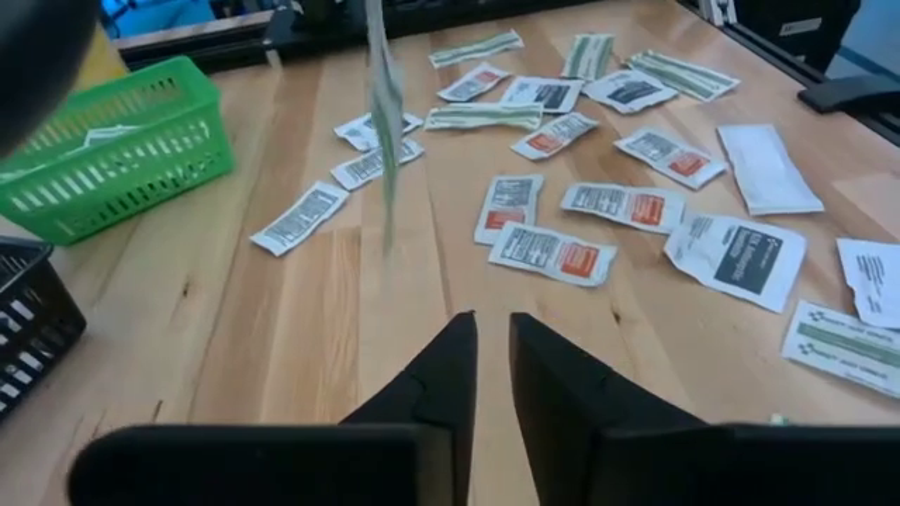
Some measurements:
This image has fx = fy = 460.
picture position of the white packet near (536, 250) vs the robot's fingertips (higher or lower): higher
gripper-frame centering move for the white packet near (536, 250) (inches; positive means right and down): [1.3, 1.0]
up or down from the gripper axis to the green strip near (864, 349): down
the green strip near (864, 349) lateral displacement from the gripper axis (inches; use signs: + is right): 6.1
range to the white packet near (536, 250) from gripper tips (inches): 5.5
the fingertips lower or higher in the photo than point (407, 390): higher
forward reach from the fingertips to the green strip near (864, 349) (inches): 2.5
